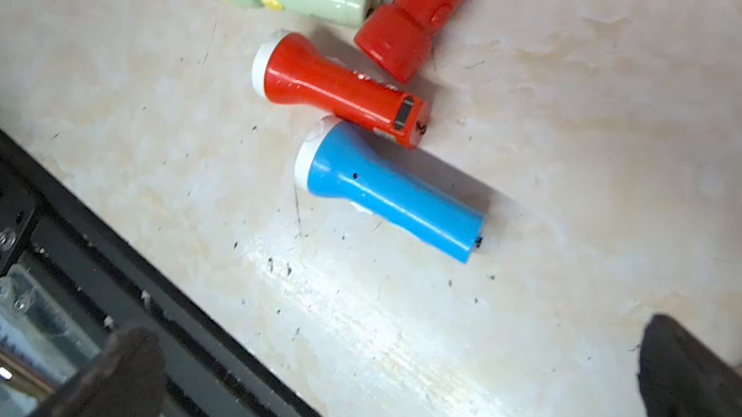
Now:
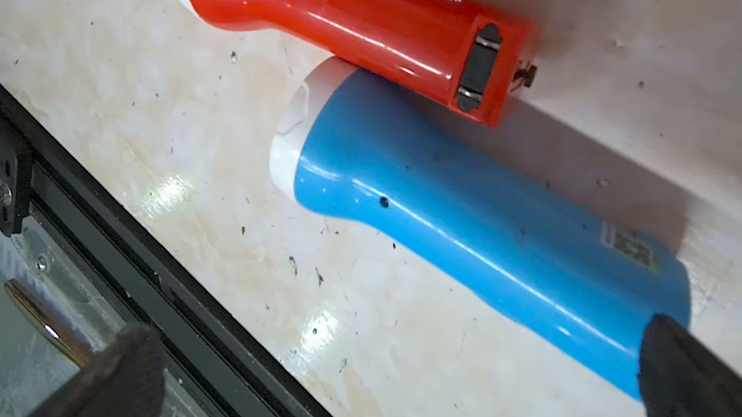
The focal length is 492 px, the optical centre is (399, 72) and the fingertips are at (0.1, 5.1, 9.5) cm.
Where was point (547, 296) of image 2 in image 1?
[427, 215]
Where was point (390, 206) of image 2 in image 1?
[358, 178]
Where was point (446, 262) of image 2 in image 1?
[380, 208]
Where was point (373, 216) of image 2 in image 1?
[346, 189]
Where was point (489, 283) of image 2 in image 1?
[400, 216]
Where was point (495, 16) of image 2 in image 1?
[410, 96]
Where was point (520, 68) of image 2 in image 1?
[420, 123]
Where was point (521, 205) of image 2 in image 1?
[417, 181]
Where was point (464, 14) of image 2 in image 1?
[397, 94]
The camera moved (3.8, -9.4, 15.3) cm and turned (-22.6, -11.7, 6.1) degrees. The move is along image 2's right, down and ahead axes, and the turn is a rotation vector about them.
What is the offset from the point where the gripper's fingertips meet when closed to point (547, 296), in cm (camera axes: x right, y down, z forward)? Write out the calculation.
In image 1: (427, 215)
Lens distortion: small
With the camera's turn undone = (427, 215) rotated by (22.6, 11.7, -6.1) degrees = (534, 9)
Parallax in y = 9 − 296 = -287 px
Pixels from centre = 9 − 72 = -63 px
Depth = (focal length × move down − pixels from centre × move ahead) ÷ parallax = (492 × (-9.4) − (-63) × 15.3) ÷ (-287) = (-4624.8 − (-963.9)) ÷ (-287) = -3660.9 ÷ (-287) = 12.8 cm
Right of the camera ≈ 3.9 cm
Down from the camera ≈ 5.4 cm
Offset = (right, down, depth) − fingertips = (3.9, 5.4, 12.8) − (0.1, 5.1, 9.5) = (3.8, 0.3, 3.3) cm
Between the fingers? no
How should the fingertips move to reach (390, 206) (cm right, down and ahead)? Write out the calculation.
In image 1: (358, 178)
Lens distortion: small
With the camera's turn undone = (358, 178) rotated by (22.6, 11.7, -6.1) degrees = (461, -21)
Parallax in y = -21 − 206 = -227 px
Pixels from centre = -21 − 72 = -93 px
Depth = (focal length × move down − pixels from centre × move ahead) ÷ parallax = (492 × (-9.4) − (-93) × 15.3) ÷ (-227) = (-4624.8 − (-1422.9)) ÷ (-227) = -3201.9 ÷ (-227) = 14.1 cm
Right of the camera ≈ -0.3 cm
Down from the camera ≈ 3.6 cm
Offset = (right, down, depth) − fingertips = (-0.3, 3.6, 14.1) − (0.1, 5.1, 9.5) = (-0.4, -1.5, 4.6) cm
Between the fingers? no
